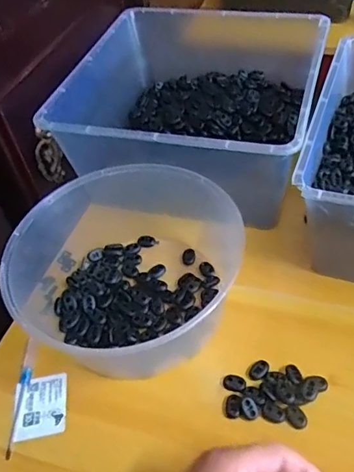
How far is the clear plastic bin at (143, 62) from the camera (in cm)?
64.3
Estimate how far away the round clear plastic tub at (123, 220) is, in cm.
51.9
